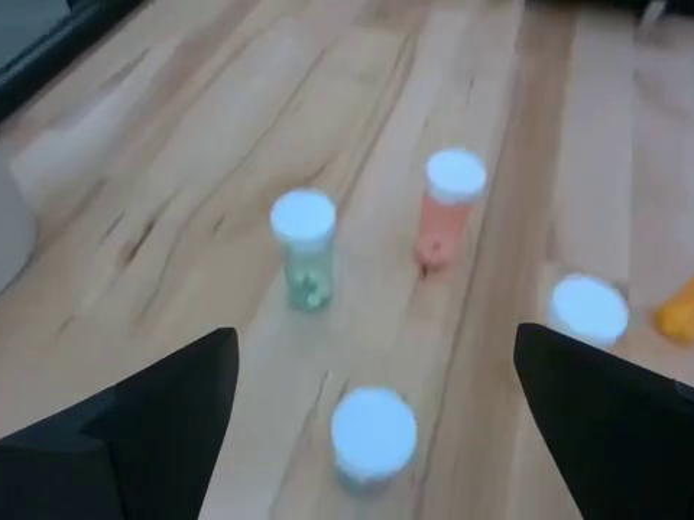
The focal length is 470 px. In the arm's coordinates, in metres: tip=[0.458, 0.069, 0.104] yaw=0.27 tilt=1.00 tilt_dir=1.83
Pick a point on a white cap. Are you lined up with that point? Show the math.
White cap: pixel (589, 309)
Spot straight below the gripper: (362, 413)
Error right in the picture: about 0.081 m
Error up in the picture: about 0.036 m
Picture right, in the arm's axes = (cos(yaw), sin(yaw)) = (cos(0.27), sin(0.27)) = (0.964, 0.267)
Picture up, in the arm's axes = (-sin(yaw), cos(yaw)) = (-0.267, 0.964)
Move = error right * picture right + error up * picture up = 0.081 * (0.964, 0.267) + 0.036 * (-0.267, 0.964) = (0.068, 0.056) m
New position = tip + move = (0.458, 0.069) + (0.068, 0.056) = (0.526, 0.125) m
Distance to move = sqrt(0.068^2 + 0.056^2) = 0.088 m
Lined up (within 0.02 m)? 0.088 >= 0.02, so no
